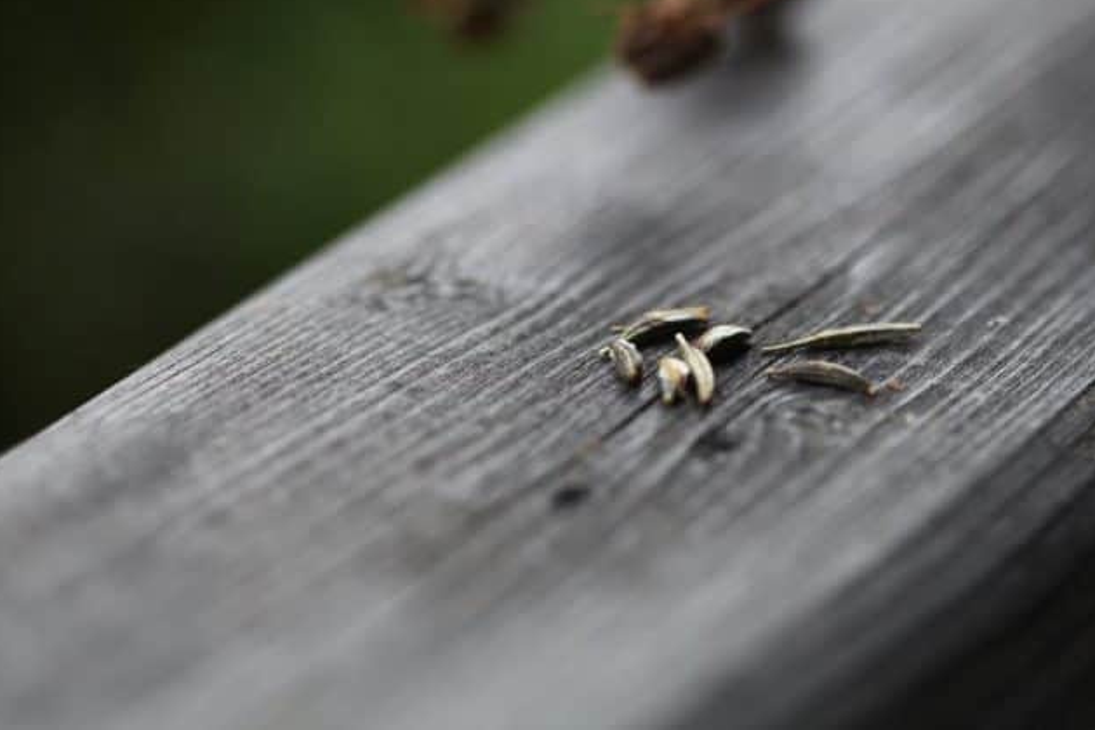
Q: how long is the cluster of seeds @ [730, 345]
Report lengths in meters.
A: approx. 0.020 m
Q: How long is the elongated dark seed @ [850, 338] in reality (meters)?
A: approx. 0.010 m
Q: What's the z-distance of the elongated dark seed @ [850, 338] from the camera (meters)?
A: approx. 0.164 m
